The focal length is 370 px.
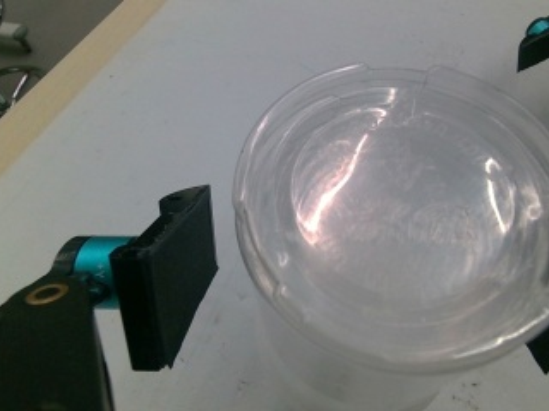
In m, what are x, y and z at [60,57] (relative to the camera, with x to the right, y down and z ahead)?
(-0.759, -0.531, 1.388)

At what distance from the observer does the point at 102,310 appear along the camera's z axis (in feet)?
0.773

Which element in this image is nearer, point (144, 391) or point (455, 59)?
point (144, 391)

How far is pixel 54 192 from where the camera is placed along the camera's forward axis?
28.9 cm

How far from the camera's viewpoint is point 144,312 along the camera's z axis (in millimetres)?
79

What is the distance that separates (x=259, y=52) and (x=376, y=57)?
0.371 feet

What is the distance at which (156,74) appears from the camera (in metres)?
0.358

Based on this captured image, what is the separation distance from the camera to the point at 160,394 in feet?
0.678

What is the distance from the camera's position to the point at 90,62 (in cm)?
38.2

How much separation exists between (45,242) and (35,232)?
0.013 m

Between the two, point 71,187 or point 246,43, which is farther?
point 246,43

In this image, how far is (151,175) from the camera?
29.0cm

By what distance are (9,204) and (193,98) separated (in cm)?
16.1

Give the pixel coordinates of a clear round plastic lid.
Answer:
[409,206]

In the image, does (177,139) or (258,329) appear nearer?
(258,329)

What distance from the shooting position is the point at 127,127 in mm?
322

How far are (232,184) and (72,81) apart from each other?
21.2cm

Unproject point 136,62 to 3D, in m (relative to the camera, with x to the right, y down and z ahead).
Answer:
(-0.133, -0.139, 0.370)
